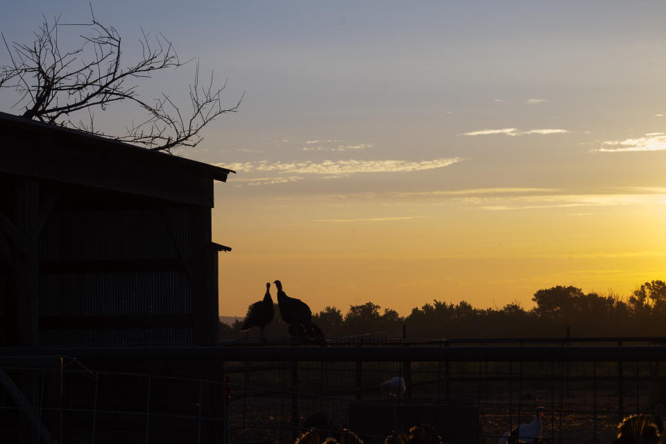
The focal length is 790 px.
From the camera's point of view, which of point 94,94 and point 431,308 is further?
point 431,308

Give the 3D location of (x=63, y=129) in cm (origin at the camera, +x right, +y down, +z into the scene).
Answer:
(-392, -135, 1141)

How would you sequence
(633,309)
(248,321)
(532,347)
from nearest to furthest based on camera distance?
(532,347), (248,321), (633,309)

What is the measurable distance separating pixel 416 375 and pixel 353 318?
1200 inches

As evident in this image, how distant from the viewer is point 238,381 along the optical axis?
21.3 m

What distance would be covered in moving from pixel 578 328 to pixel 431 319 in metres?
10.2

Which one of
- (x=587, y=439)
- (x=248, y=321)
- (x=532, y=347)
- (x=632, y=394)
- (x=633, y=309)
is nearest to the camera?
(x=532, y=347)

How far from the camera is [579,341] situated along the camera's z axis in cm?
1695

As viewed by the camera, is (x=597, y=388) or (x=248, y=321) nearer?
(x=248, y=321)

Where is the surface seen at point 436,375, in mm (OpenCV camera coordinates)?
(2828, 4190, 21422)

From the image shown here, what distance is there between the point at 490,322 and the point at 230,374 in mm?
30048

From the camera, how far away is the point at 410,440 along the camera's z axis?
685 centimetres

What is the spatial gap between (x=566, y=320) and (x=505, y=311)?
6.15 metres

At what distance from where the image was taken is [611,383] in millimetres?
24828

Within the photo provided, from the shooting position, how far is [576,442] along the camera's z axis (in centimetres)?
1467

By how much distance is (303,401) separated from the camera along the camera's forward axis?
17359 mm

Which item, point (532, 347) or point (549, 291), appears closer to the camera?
point (532, 347)

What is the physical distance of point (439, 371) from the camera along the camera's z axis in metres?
5.94

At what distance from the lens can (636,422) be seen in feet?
22.9

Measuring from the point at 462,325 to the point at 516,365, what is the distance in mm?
27237

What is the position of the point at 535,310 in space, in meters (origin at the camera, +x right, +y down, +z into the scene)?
(13.93, 6.07, 53.94)

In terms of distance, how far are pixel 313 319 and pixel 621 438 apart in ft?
133

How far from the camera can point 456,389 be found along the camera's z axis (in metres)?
24.6
